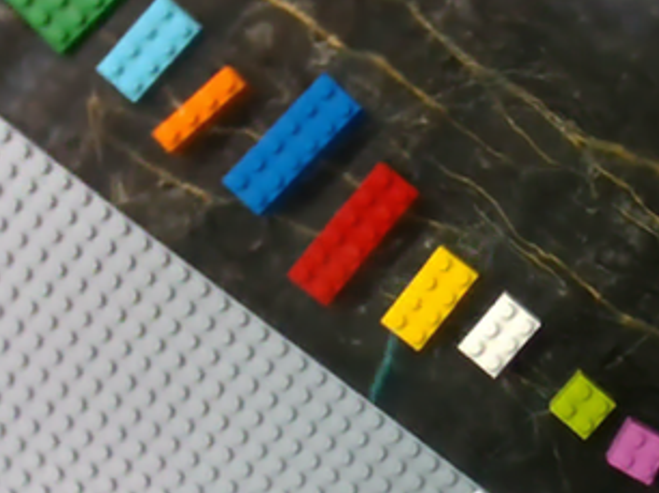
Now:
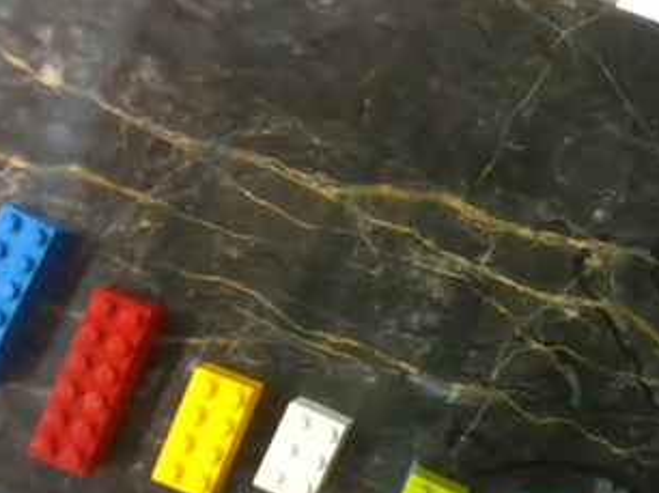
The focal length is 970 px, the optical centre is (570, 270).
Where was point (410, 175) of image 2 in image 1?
[640, 143]
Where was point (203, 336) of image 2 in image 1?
[443, 223]
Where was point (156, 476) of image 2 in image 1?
[384, 321]
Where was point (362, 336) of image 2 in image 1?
[565, 258]
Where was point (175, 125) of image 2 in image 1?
[469, 50]
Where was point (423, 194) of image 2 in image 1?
[645, 161]
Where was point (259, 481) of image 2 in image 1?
[463, 347]
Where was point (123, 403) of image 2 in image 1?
[367, 258]
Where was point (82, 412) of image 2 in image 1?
[340, 256]
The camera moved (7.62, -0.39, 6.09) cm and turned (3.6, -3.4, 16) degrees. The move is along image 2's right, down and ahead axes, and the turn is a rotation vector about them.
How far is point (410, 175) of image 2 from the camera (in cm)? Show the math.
Same point in image 1: (640, 143)
Lens distortion: small
With the camera's turn undone = (640, 143) rotated by (-3.6, 3.4, -16) degrees = (667, 181)
Disparity in x = 667 - 410 = 257 px
Pixels from centre = 667 - 570 = 97 px
Depth = (focal length · move right - pixels from centre · move ahead) / disparity = (970 · 7.62 - 97 · 6.09) / 257 = (7391.4 - 590.73) / 257 = 6800.67 / 257 = 26.5 cm
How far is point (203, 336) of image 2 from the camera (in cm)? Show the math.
Same point in image 1: (443, 223)
Lens distortion: small
With the camera's turn undone = (443, 223) rotated by (-3.6, 3.4, -16) degrees = (501, 312)
Disparity in x = 501 - 203 = 298 px
Pixels from centre = 501 - 570 = -69 px
Depth = (focal length · move right - pixels from centre · move ahead) / disparity = (970 · 7.62 - (-69) · 6.09) / 298 = (7391.4 - (-420.21)) / 298 = 7811.61 / 298 = 26.2 cm
